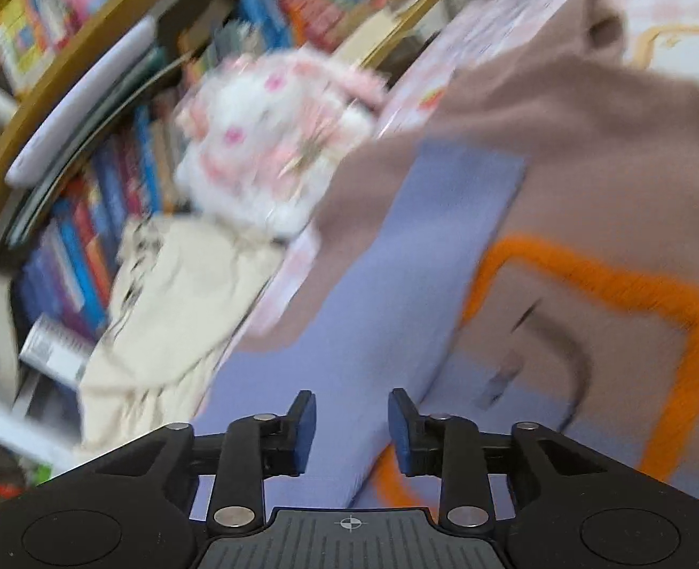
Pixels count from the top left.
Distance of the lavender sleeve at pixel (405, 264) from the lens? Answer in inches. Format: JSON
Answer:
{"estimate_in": 8.6}
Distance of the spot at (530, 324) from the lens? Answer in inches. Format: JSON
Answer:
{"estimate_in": 6.2}
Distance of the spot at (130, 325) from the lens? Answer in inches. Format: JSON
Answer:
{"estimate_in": 15.0}
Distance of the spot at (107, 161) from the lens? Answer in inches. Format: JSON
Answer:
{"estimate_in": 15.6}
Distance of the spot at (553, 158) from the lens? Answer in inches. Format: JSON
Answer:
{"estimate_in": 7.4}
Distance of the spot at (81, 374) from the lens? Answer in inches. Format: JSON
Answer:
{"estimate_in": 14.8}
